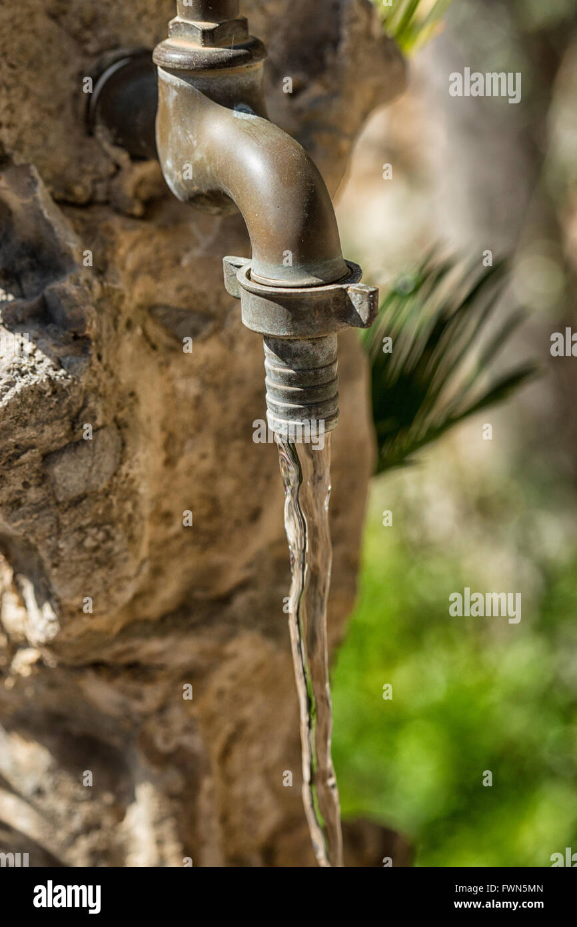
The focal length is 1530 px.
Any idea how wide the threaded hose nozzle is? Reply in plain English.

The threaded hose nozzle measures 0.9 in across.

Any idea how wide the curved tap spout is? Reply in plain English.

The curved tap spout measures 1.3 in across.

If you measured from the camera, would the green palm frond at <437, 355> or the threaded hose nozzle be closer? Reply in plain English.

Comparing how far the green palm frond at <437, 355> and the threaded hose nozzle are from the camera, the nearer is the threaded hose nozzle.

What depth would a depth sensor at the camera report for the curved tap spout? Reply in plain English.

From where the picture was taken, the curved tap spout is about 18.5 in away.

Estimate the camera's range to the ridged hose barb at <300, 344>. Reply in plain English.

In camera coordinates, the ridged hose barb at <300, 344> has a depth of 18.3 in.

